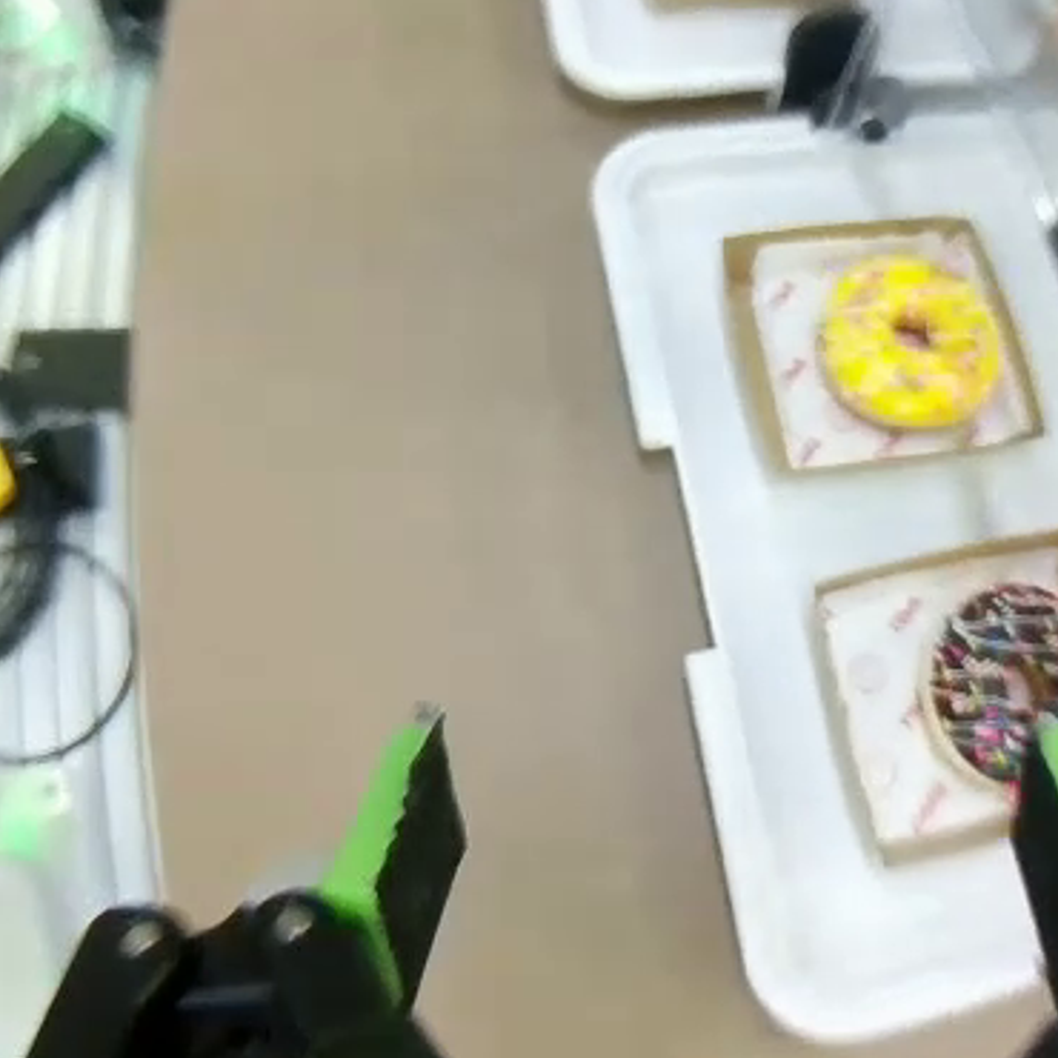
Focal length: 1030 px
The breadth of the yellow donut at <910, 338> is about 9.2 cm.
The estimated depth of the yellow donut at <910, 338> from the camera is 50.3 cm.
The cardboard box at <782, 270> lies at roughly 53.1 cm from the camera.
